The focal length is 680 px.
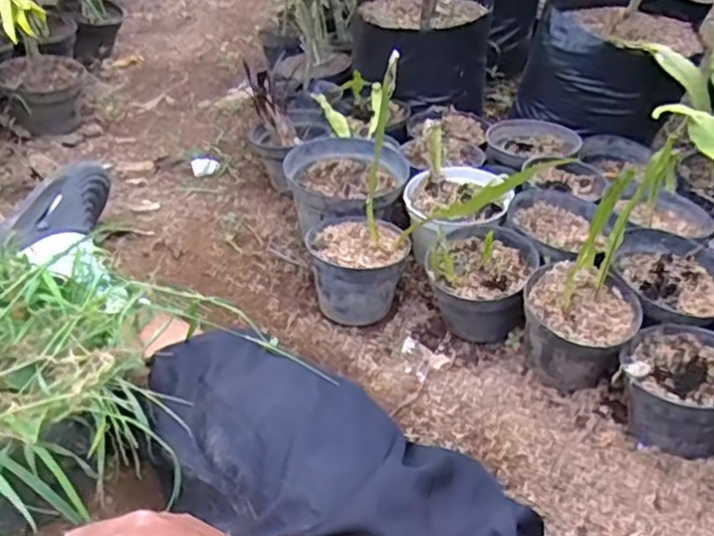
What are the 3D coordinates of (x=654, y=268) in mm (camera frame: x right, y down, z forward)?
(384, 1, 879)

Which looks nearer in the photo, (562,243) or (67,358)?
(67,358)

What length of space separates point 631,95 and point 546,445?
685 mm

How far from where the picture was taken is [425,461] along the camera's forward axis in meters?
0.526

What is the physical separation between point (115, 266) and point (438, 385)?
0.530m

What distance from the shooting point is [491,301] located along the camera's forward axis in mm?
803

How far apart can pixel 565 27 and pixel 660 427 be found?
738 mm

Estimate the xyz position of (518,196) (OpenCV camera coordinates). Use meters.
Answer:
(0.230, -0.101, 0.970)

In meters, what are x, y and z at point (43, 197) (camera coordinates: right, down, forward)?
(-0.445, -0.100, 0.971)

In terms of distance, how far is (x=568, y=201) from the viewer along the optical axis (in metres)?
0.992

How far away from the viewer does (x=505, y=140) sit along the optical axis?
4.069 ft

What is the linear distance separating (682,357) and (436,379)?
279mm

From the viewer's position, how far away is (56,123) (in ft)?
4.644

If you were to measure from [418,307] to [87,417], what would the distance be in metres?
0.480

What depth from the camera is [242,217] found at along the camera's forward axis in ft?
3.790

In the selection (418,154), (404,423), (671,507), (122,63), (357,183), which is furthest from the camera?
(122,63)

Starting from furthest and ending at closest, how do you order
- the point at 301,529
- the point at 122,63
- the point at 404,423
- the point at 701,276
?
1. the point at 122,63
2. the point at 701,276
3. the point at 404,423
4. the point at 301,529

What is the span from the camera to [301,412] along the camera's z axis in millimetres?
586

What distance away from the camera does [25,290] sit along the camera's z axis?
676 millimetres

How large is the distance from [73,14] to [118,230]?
903 millimetres

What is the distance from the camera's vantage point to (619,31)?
1308 mm

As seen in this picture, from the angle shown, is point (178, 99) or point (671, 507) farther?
point (178, 99)

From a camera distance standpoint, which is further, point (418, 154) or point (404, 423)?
point (418, 154)
